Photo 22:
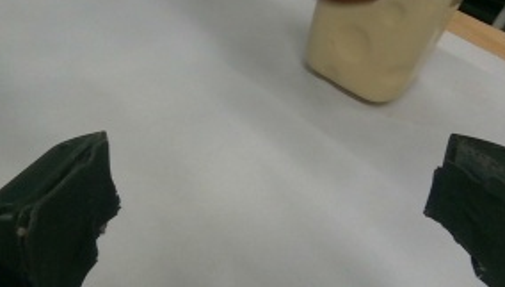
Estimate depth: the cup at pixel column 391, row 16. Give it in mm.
245
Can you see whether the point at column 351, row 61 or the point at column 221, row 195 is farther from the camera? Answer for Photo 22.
point at column 351, row 61
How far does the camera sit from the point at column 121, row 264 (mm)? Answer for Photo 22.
199
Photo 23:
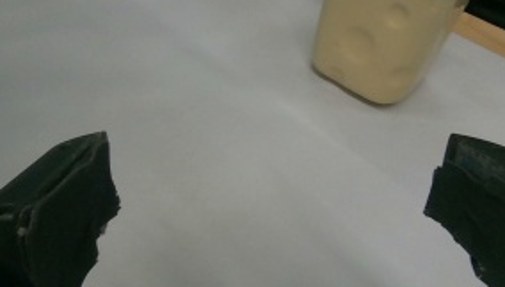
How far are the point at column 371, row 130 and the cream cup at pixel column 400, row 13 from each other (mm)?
85
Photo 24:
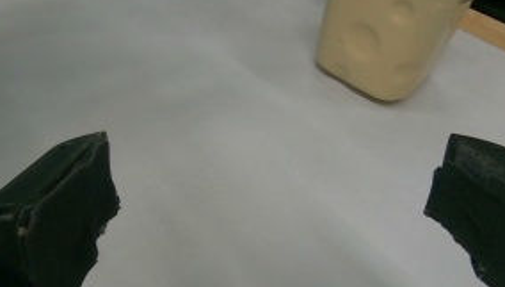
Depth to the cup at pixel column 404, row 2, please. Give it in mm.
240
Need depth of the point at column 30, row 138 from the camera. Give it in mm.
249
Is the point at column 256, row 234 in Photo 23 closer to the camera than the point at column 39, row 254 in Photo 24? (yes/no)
no
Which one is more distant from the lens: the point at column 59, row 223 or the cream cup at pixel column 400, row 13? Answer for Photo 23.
cream cup at pixel column 400, row 13
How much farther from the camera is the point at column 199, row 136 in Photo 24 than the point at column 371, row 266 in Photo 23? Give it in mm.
45
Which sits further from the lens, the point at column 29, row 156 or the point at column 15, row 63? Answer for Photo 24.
point at column 15, row 63
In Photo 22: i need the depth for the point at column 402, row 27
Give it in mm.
246
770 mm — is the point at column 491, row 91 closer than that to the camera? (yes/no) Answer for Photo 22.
yes
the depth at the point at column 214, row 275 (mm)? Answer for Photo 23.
205
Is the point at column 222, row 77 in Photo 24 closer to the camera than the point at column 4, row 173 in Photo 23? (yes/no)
no
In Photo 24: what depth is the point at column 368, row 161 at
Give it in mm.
263
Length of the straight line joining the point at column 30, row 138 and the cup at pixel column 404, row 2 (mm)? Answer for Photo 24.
255
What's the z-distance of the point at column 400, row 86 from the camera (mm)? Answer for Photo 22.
286
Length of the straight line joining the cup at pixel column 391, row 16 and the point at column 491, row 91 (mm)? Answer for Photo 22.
150
